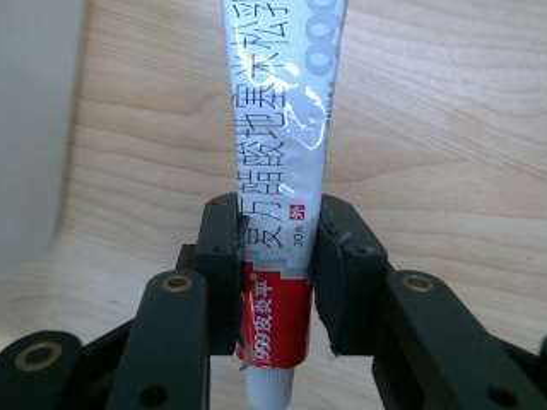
How far is it from the point at (x=337, y=84) over to the point at (x=217, y=393) (centimeters)?
Answer: Approx. 16.0 centimeters
From where this photo was taken, how far away is the point at (x=144, y=381) (centimeters)?
Answer: Approx. 4.8 centimeters
Which is the far one, the point at (x=337, y=84) or the point at (x=315, y=163)?
Answer: The point at (x=337, y=84)
